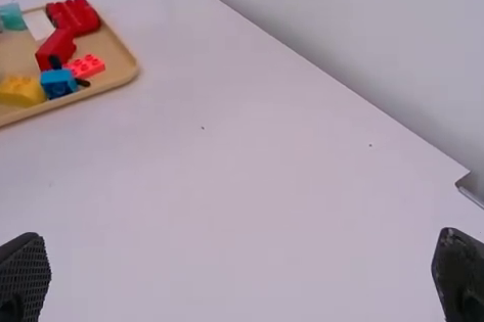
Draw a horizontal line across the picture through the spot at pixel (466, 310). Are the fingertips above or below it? Above
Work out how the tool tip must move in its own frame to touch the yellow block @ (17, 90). 25.0 cm left, 10.9 cm down, 34.3 cm forward
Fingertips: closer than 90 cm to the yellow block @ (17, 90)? Yes
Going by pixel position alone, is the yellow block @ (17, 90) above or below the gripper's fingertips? Above
